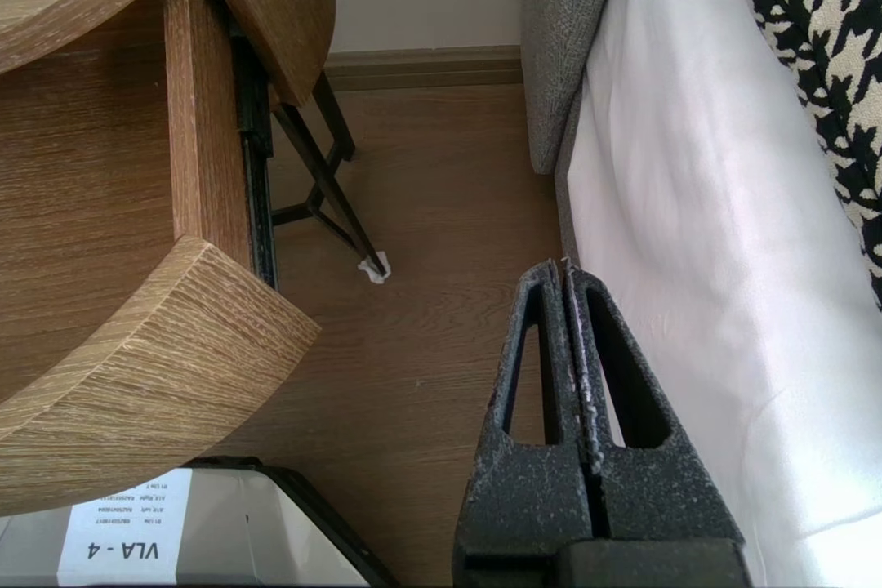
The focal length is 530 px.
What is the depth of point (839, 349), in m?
0.201
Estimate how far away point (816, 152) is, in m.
0.222
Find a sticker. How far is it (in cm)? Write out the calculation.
Location: (122, 531)
Endpoints: (67, 528), (183, 526)
Apparent size = sqrt((183 - 67)^2 + (528 - 526)^2) = 116 px
Real size: about 10.5 cm
Depth = focal length * real size / apparent size = 530 * 10.5 / 116 = 48.0 cm
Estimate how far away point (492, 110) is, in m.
0.893
